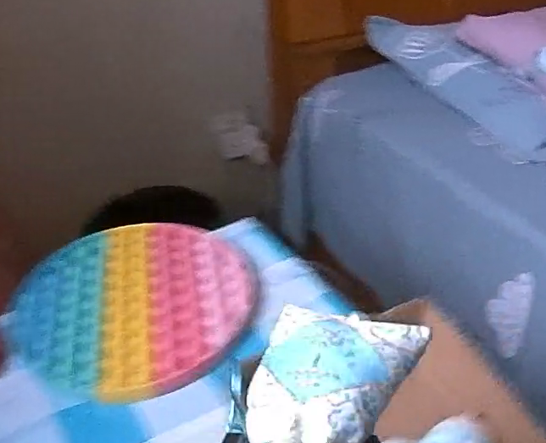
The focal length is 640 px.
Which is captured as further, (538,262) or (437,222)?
(437,222)

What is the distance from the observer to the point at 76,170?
1.148 meters

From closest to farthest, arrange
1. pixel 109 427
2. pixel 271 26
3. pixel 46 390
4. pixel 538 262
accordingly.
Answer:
1. pixel 109 427
2. pixel 46 390
3. pixel 538 262
4. pixel 271 26

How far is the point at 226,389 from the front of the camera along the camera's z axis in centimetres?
41.0

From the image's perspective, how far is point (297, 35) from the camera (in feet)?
3.448

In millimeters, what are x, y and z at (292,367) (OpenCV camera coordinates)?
(4, 32, 138)

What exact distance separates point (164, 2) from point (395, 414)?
91.4cm

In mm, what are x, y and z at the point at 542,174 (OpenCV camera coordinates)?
(369, -71, 818)

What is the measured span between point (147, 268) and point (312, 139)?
0.642 m

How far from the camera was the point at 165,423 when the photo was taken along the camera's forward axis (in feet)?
1.277

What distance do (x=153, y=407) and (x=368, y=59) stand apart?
0.883 m

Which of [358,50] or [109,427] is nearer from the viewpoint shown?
[109,427]

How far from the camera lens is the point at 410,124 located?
957 millimetres

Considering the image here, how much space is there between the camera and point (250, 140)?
4.203 ft

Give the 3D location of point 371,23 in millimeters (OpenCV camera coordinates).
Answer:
(173, -359, 1090)

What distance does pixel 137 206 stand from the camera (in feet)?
3.790

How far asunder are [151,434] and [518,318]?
0.544 metres

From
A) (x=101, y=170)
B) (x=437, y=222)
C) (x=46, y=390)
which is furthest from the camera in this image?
(x=101, y=170)

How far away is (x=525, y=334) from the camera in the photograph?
0.753 m

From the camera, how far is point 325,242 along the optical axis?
3.795 feet

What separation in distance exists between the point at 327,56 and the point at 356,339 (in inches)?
39.68

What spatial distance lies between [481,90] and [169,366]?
28.27 inches

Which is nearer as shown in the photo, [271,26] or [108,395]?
[108,395]
